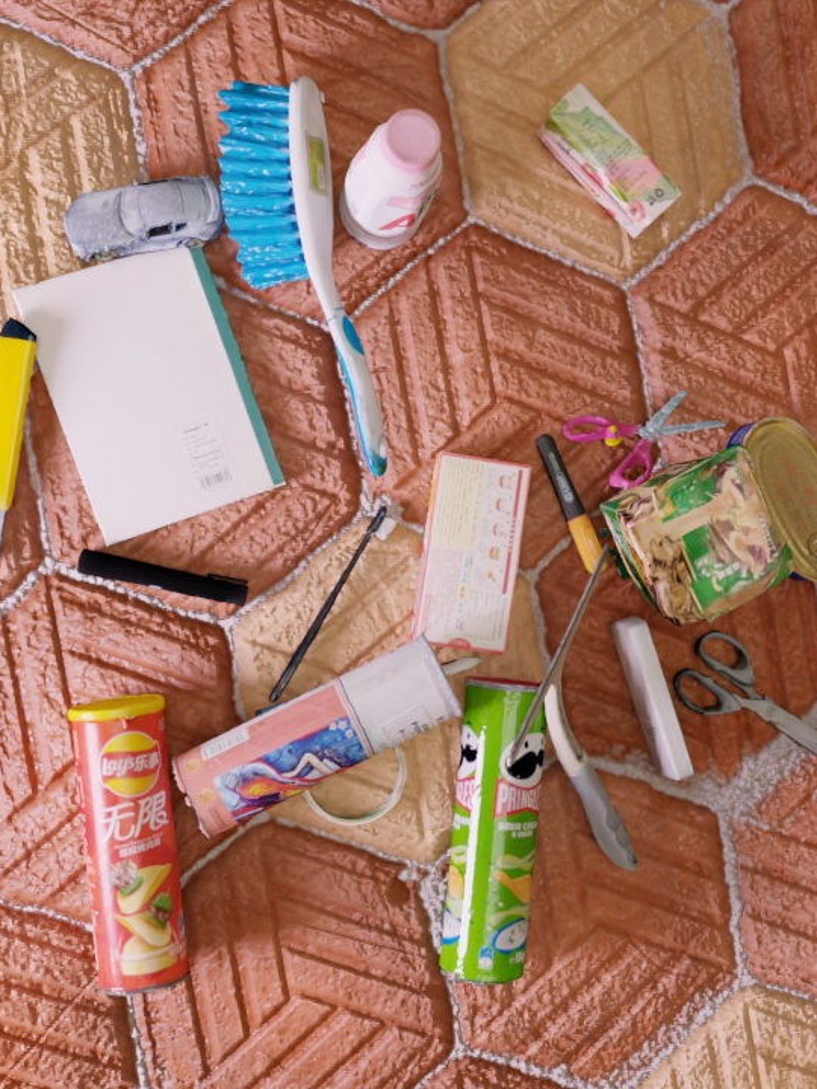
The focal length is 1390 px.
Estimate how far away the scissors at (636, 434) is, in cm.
113.1
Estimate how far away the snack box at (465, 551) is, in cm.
112.4
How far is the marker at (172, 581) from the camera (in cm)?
108.3
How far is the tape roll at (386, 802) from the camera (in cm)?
111.2
